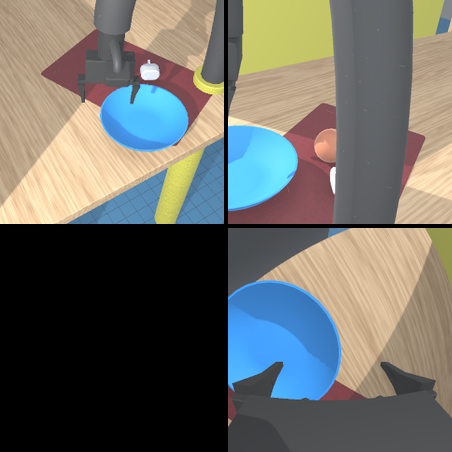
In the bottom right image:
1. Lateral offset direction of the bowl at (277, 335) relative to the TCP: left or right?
left
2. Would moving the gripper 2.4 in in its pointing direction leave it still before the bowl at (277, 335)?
Yes.
